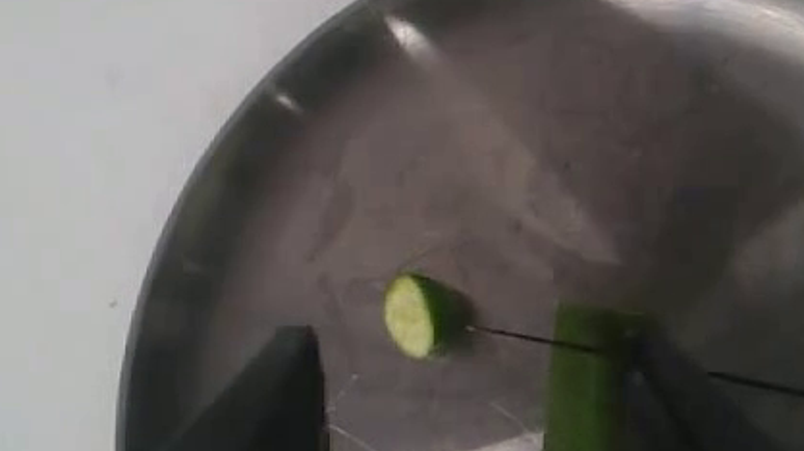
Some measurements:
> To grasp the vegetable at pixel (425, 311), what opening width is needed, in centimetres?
2.2
